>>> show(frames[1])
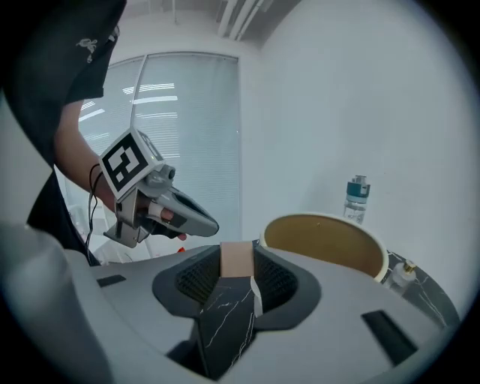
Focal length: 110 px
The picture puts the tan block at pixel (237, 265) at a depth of 10.1cm.
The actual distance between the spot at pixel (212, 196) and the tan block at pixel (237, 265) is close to 111.6cm.
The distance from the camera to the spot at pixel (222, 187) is 119.0cm.
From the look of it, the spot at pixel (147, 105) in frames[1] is 83.1cm from the camera.
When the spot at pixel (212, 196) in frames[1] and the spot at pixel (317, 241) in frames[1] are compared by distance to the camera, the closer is the spot at pixel (317, 241) in frames[1].
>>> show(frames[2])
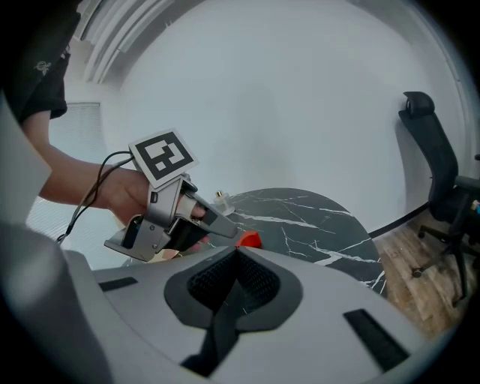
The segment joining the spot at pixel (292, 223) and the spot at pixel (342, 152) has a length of 60.1cm.
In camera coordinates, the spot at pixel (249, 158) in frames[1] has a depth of 111.2cm.
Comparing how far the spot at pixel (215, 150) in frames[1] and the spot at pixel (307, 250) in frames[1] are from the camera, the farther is the spot at pixel (215, 150) in frames[1].
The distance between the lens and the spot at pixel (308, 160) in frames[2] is 57.9cm.
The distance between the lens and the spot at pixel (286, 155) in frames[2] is 60.7cm.
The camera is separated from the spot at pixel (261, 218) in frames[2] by 32.8cm.
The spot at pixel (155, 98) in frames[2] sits 67.7cm from the camera.
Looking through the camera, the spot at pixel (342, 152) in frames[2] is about 49.9cm away.
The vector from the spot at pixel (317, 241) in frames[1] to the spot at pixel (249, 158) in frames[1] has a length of 100.8cm.
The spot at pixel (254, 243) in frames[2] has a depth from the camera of 22.1cm.
